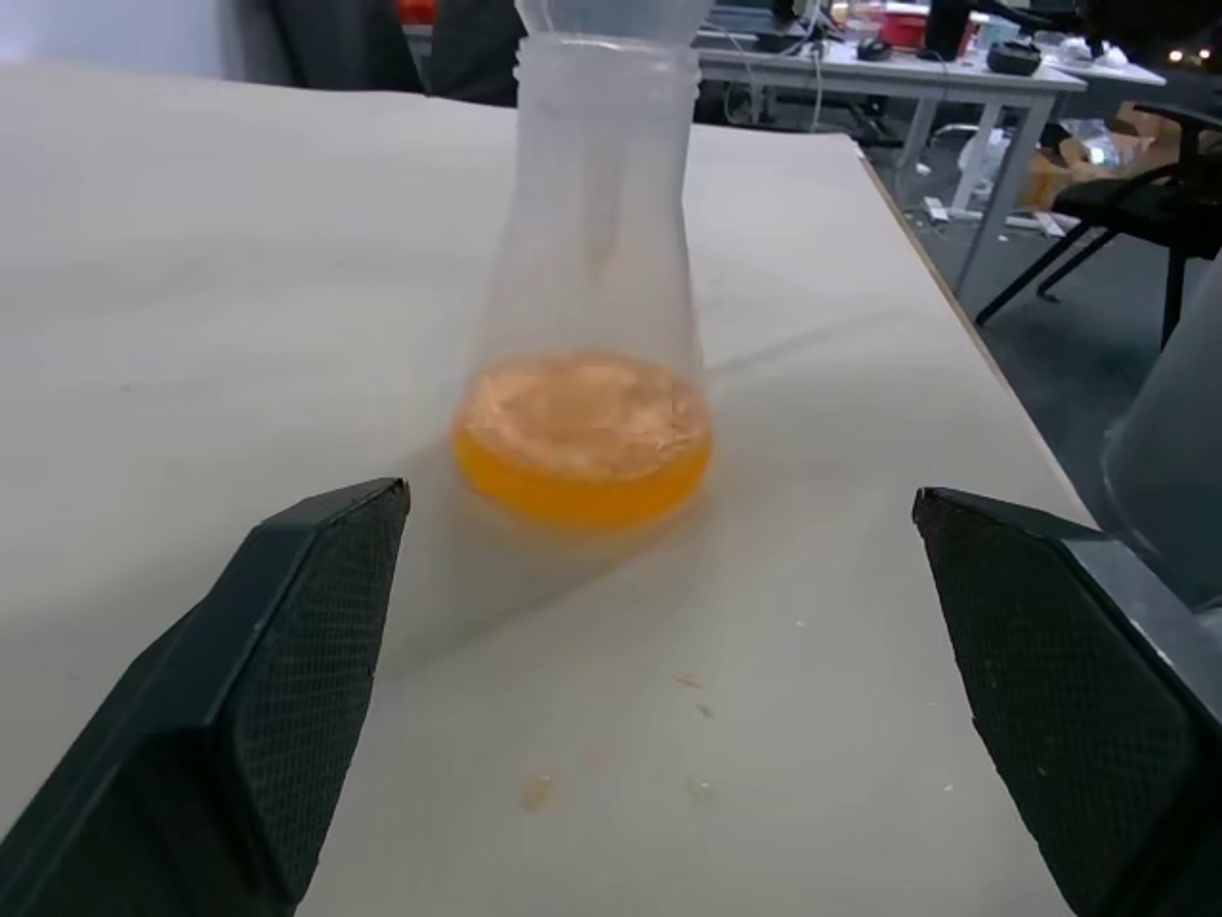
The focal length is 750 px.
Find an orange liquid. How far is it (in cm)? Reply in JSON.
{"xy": [587, 440], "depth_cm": 22.8}
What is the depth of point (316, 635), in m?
0.07
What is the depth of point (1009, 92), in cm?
119.4
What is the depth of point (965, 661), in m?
0.09
